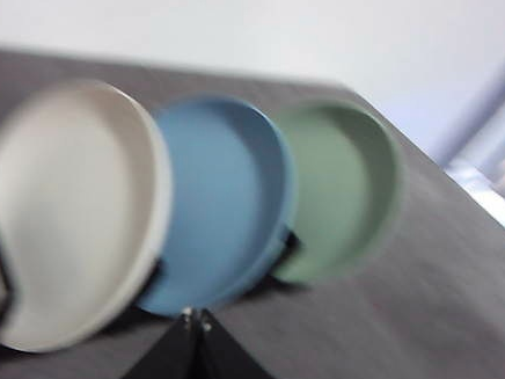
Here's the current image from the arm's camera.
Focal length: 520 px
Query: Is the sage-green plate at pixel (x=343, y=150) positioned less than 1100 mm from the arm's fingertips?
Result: yep
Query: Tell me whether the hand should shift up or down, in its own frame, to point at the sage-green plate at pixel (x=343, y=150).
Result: Down.
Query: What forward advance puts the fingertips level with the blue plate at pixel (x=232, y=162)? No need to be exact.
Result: Approx. 13 in.
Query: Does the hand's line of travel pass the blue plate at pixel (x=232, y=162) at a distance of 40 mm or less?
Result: nope
